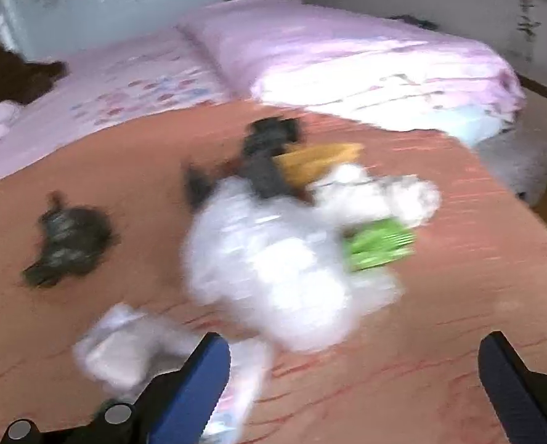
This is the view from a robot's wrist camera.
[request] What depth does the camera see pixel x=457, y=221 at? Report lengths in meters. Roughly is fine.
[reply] 0.27
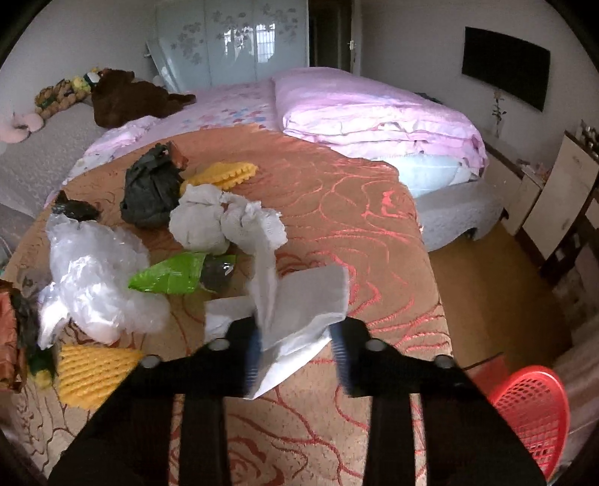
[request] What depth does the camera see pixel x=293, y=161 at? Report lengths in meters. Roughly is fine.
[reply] 0.27
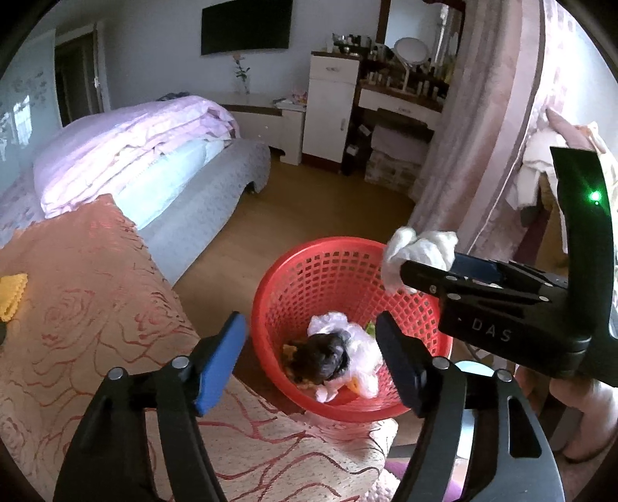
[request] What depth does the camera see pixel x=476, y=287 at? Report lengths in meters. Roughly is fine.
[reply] 0.10
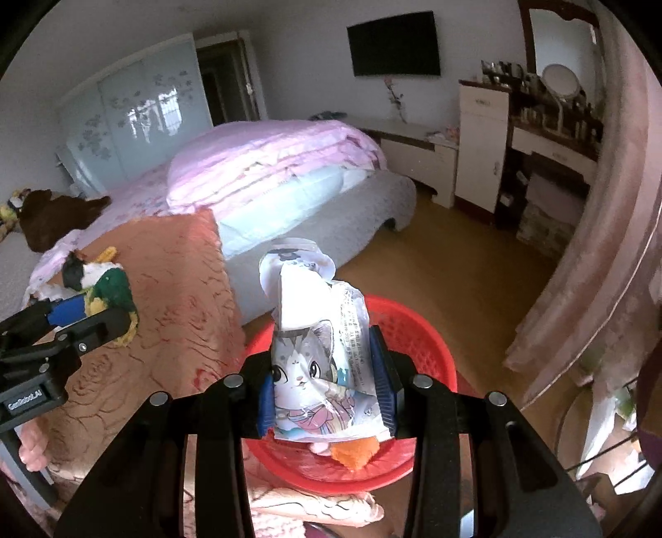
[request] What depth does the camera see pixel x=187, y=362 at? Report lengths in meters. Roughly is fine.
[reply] 0.19
